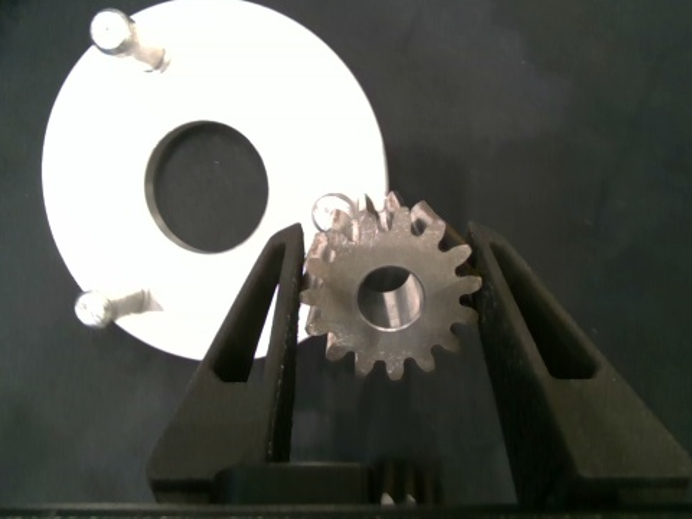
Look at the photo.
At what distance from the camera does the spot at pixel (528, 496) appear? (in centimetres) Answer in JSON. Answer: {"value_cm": 8.0}
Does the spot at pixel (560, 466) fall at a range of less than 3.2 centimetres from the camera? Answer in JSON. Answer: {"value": false}
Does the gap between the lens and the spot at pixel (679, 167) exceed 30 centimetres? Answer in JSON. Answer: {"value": false}
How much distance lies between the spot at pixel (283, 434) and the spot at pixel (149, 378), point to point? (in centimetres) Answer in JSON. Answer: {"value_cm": 14.5}
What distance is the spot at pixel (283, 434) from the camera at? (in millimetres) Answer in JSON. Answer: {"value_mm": 79}
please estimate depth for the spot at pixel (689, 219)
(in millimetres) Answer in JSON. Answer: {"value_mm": 168}
